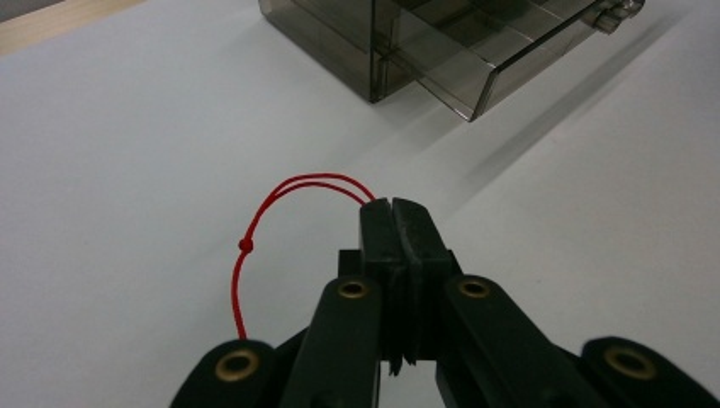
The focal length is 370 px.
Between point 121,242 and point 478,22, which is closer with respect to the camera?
point 121,242

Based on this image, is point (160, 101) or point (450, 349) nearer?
point (450, 349)

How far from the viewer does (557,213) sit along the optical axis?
0.195 metres

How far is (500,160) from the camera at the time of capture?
0.214m

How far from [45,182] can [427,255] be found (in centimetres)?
22.8

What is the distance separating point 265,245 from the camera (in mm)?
184

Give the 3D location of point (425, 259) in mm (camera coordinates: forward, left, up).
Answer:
(78, -14, -12)

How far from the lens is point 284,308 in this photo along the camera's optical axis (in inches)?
6.57

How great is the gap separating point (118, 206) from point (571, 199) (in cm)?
24.4

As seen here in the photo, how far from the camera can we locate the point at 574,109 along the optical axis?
23.7cm

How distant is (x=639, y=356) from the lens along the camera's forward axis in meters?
0.057

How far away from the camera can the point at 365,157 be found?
8.46 inches

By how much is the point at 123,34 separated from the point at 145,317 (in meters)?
0.230

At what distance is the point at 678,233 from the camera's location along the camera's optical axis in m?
0.188

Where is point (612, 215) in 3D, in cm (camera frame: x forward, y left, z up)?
(19.4, -13.4, -0.6)

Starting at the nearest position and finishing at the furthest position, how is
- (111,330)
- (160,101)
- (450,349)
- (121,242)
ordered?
(450,349) < (111,330) < (121,242) < (160,101)

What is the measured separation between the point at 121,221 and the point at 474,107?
187mm

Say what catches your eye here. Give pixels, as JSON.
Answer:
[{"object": "red cord", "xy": [245, 245]}]
